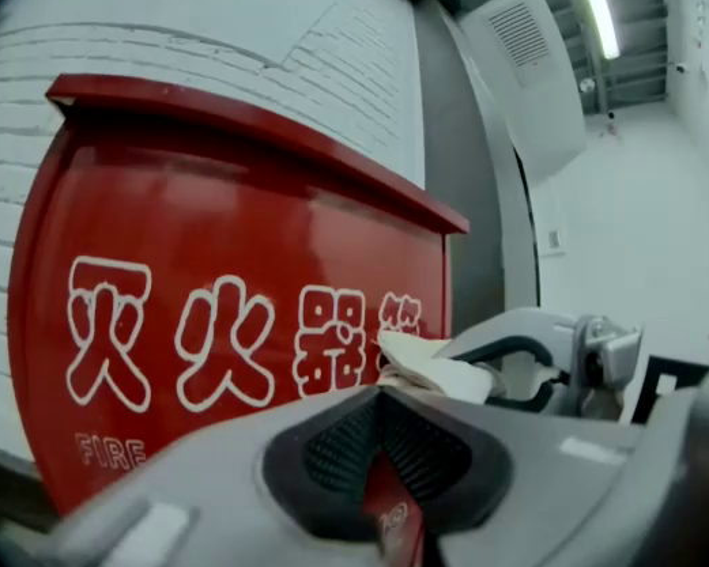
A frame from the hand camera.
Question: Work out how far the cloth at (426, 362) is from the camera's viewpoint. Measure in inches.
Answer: The cloth at (426, 362) appears at a camera distance of 5.3 inches.

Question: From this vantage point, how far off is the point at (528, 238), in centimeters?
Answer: The range from the camera to the point at (528, 238) is 52.2 centimeters.

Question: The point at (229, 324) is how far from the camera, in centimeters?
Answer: The point at (229, 324) has a depth from the camera of 9.1 centimeters.

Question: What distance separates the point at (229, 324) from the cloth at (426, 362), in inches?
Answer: The distance of the point at (229, 324) from the cloth at (426, 362) is about 4.9 inches.

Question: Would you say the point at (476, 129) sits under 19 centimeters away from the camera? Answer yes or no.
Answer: no

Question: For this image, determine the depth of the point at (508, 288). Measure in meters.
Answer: The point at (508, 288) sits 0.341 meters from the camera.

